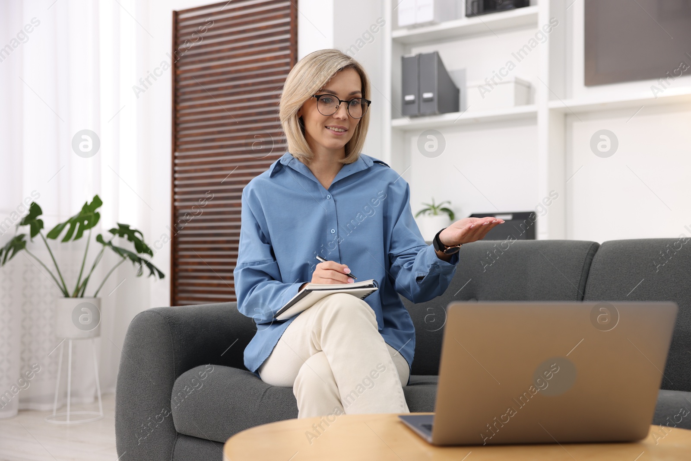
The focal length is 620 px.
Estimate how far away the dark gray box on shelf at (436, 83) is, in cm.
310.9
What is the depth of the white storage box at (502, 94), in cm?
304.1
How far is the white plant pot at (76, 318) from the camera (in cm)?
306.1
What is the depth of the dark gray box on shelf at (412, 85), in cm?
315.6
